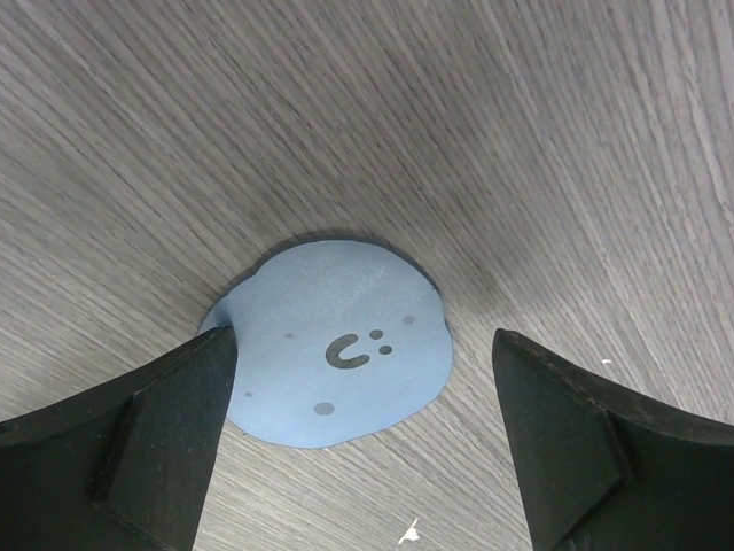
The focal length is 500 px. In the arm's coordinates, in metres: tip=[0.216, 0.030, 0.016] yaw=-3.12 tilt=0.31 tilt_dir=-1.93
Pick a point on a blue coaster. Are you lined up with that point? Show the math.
Blue coaster: at (336, 318)
Spot straight below the gripper: (359, 327)
Offset right in the image ≈ -0.007 m
Offset up in the image ≈ 0.003 m
Image right, in the arm's axes = (cos(yaw), sin(yaw)) = (cos(-3.12), sin(-3.12)) = (-1.000, -0.022)
Image up, in the arm's axes = (-sin(yaw), cos(yaw)) = (0.022, -1.000)
Move = offset right * image right + offset up * image up = -0.007 * (-1.000, -0.022) + 0.003 * (0.022, -1.000) = (0.007, -0.003) m
New position = tip + move = (0.216, 0.030) + (0.007, -0.003) = (0.223, 0.027) m
Length of the move = sqrt(0.007^2 + (-0.003)^2) = 0.008 m
Lined up (within 0.02 m)? 0.008 < 0.02, so yes
